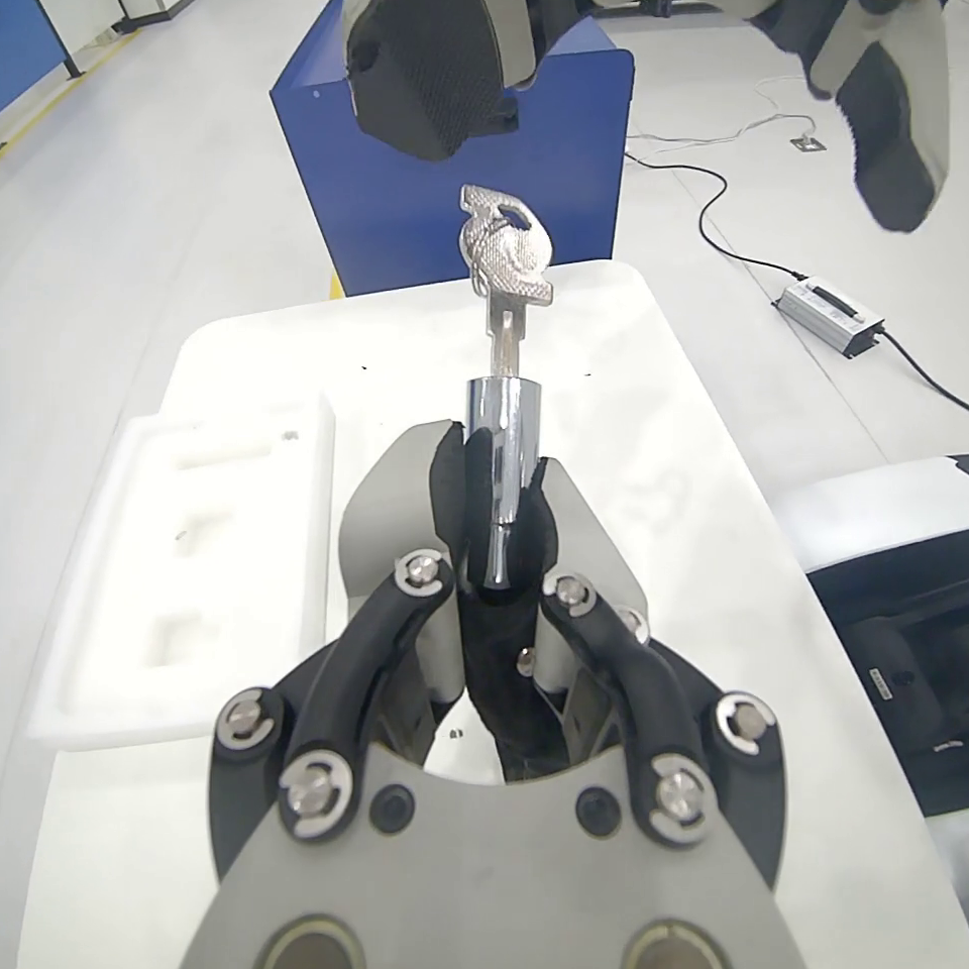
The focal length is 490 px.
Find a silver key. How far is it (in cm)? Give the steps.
Location: (508, 248)
Endpoints: (473, 285), (546, 266)
Span in pixels = sqrt((546 - 473)**2 + (285 - 266)**2) = 75 px
Physical span ~ 2.0 cm
Depth = focal length * physical span / span in pixels = 490 * 2.0 / 75 = 13.1 cm
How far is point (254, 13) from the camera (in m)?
4.06
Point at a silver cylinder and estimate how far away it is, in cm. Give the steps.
Location: (503, 404)
Endpoints: (496, 589), (505, 377)
Span in pixels = sqrt((505 - 496)**2 + (589 - 377)**2) = 212 px
Physical span ~ 5.0 cm
Depth = focal length * physical span / span in pixels = 490 * 5.0 / 212 = 11.6 cm
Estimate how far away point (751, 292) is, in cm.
151.1
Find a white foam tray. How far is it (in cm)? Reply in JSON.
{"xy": [198, 588], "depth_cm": 38.0}
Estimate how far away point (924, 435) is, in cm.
115.9
